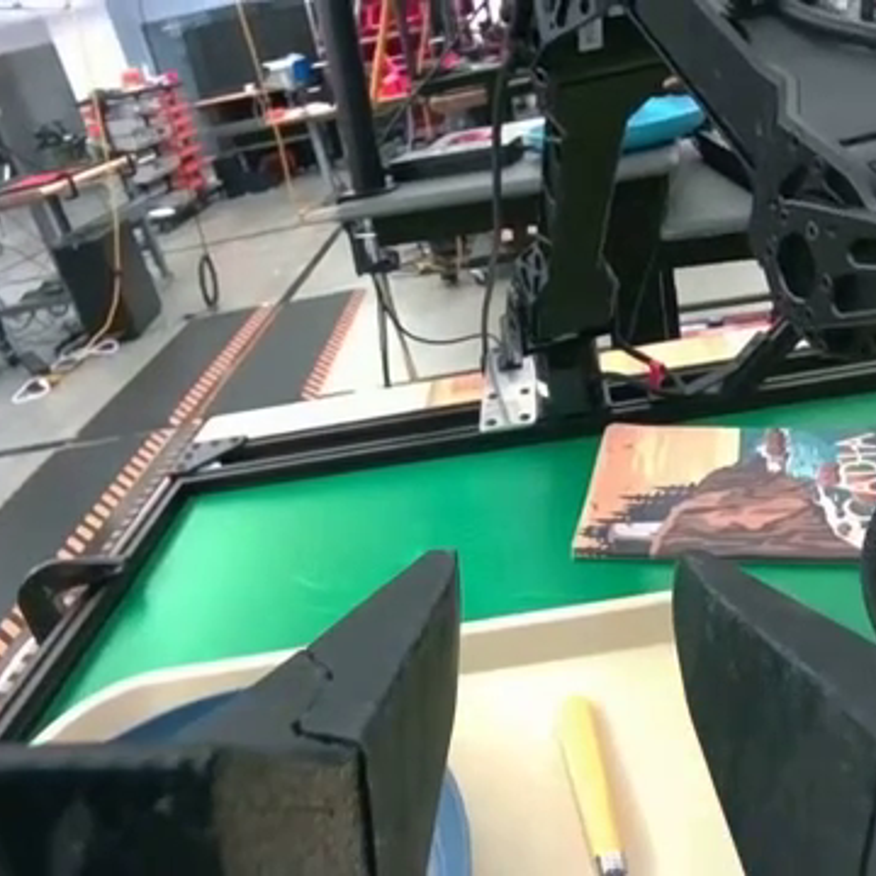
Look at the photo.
How far left or right should I steer the arm to line up with the light wooden handle seen at column 587, row 784?
Right 3.1 centimeters.

Forward distance along the tool axis, fingertips to the light wooden handle seen at column 587, row 784?
19.1 centimeters.

